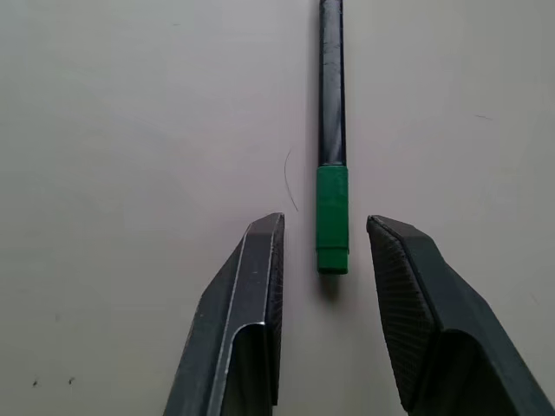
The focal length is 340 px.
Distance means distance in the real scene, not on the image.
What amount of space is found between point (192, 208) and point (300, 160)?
0.038 meters

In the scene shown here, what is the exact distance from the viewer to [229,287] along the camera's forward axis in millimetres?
67

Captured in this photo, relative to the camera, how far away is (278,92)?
0.119 m

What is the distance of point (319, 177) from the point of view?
0.334 feet

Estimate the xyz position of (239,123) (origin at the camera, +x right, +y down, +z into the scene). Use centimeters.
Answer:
(-1.1, -2.8, 11.5)

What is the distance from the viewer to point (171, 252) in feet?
0.339

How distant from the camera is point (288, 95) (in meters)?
0.119

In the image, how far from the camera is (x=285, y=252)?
0.344 ft

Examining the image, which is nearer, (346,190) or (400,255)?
(400,255)

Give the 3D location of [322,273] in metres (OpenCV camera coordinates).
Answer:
(0.014, 0.019, 0.097)

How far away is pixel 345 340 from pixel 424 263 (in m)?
0.039

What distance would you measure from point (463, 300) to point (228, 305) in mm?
43

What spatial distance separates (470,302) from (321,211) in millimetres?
46

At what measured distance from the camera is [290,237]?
106mm

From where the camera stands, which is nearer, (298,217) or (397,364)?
(397,364)

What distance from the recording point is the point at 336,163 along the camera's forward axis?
10.3cm

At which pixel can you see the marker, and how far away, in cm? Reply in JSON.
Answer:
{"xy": [330, 82], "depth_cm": 11.1}
